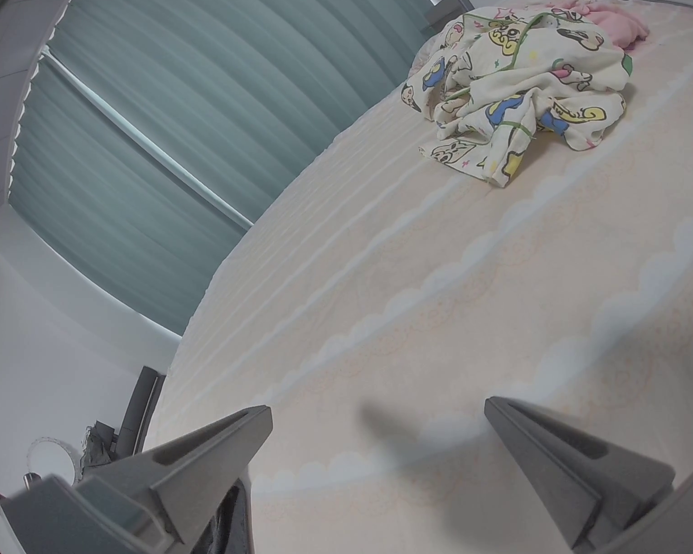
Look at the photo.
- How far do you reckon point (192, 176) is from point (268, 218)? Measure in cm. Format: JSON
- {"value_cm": 94}
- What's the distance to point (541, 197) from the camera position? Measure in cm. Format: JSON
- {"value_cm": 11}
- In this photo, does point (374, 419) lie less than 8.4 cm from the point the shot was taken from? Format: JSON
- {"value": false}
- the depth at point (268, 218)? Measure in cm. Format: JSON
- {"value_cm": 89}
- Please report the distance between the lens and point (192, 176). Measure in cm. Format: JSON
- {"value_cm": 134}
